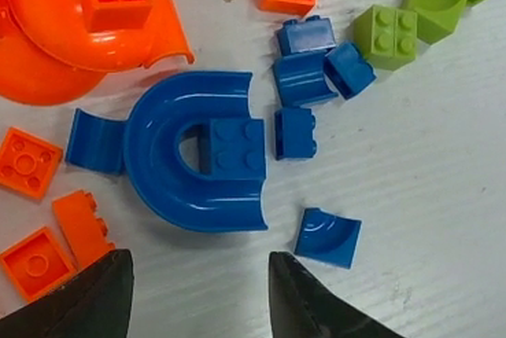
Operator: If a printed copy of the photo were rotated by 180 degrees once, where would the tiny blue brick seen at (351, 73) be, left or right?
Robot: Left
Operator: With a left-right mirroring error, which side of the gripper would the lime green brick seen at (384, 30) show up on in the camera image, right or left?
Robot: Left
Operator: A hand reaching in from which edge of the photo is more likely to knock the lime green brick seen at (384, 30), right or left?
Robot: Right
